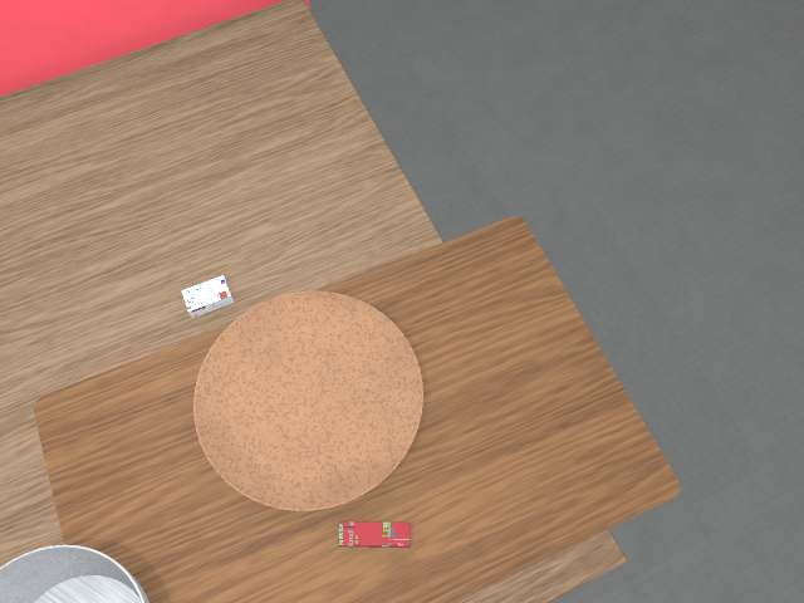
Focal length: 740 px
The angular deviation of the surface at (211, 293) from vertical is 90 deg.
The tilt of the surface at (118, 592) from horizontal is 0 deg.
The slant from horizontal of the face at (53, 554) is 81 deg.
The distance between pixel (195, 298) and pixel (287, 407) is 18 cm.
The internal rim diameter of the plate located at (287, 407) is 25 cm.
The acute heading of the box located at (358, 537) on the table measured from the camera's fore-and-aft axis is 89 deg.
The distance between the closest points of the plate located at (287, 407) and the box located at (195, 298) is 3 cm.
